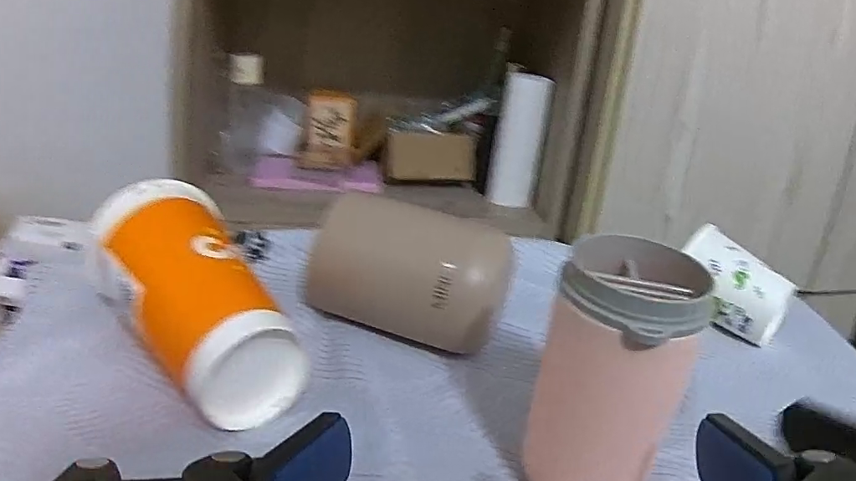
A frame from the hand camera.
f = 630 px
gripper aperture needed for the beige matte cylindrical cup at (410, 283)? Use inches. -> 2.9
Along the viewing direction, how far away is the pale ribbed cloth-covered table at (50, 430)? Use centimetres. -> 23.0
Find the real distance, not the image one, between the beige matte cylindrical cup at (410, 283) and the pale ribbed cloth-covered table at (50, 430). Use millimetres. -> 205
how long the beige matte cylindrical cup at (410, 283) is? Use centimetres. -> 11.1
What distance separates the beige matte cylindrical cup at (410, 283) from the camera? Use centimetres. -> 32.6
